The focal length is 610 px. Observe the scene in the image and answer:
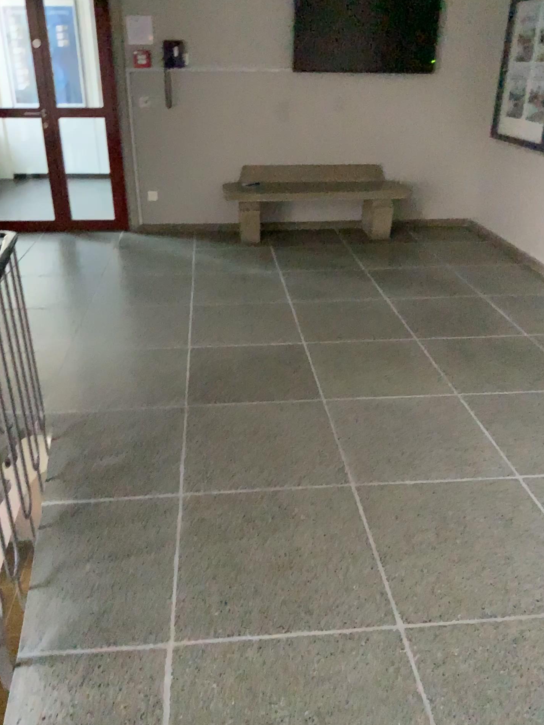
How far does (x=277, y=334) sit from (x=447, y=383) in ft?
3.52

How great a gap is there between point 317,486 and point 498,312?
2301mm

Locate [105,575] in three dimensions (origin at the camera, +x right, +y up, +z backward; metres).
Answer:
(-0.55, -0.70, -2.01)

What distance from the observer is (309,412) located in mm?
2952

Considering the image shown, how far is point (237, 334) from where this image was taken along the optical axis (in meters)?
3.75

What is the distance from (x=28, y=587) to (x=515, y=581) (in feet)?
5.17

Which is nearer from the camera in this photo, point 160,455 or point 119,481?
point 119,481

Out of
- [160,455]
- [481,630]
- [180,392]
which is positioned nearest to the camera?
[481,630]

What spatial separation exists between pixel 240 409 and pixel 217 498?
2.21ft

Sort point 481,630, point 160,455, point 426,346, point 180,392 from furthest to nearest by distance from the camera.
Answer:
point 426,346 > point 180,392 > point 160,455 > point 481,630

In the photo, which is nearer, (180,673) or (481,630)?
(180,673)

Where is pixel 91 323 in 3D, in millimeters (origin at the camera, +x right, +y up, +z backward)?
(-1148, 248, -3868)

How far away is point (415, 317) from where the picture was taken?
402 cm

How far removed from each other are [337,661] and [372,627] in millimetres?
163

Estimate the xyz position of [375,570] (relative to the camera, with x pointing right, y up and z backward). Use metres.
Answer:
(0.34, -0.69, -2.04)

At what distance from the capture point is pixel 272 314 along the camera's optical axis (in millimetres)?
4032

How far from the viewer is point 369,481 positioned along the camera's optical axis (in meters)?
2.48

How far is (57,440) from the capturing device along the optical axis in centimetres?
273

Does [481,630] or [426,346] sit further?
[426,346]

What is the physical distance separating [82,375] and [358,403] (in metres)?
1.47

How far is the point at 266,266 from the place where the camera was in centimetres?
492

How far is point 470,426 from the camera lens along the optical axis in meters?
2.85

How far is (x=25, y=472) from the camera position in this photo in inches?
77.8
